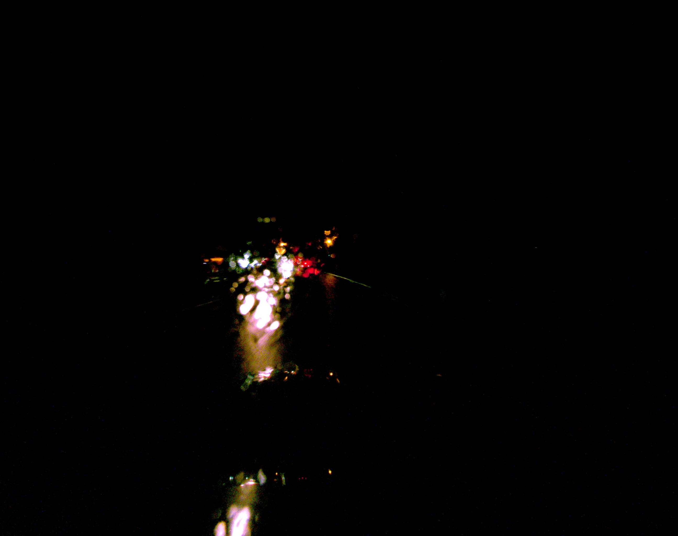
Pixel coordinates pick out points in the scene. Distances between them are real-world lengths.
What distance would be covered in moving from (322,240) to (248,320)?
64.6m

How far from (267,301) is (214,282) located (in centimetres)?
1309

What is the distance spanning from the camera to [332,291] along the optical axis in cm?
1579

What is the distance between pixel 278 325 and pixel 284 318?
0.89 meters

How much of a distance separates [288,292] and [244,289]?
3187 millimetres

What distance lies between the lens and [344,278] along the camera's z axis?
3006cm

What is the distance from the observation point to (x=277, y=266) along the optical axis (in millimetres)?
16536

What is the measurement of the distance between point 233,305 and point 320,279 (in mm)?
60973

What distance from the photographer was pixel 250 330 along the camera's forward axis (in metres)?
6.35

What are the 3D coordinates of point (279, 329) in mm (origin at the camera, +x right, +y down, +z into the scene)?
(-1611, 1567, 6397)

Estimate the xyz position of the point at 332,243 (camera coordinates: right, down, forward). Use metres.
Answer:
(-3.16, -6.35, 71.26)

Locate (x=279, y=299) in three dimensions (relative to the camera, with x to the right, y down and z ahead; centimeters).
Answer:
(-414, 207, 1641)

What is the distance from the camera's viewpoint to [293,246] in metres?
56.1

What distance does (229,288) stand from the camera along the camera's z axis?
26602 mm

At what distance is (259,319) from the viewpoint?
293 inches

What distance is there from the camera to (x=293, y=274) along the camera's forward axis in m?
16.8

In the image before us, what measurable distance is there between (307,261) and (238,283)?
146 ft

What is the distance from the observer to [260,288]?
16235mm
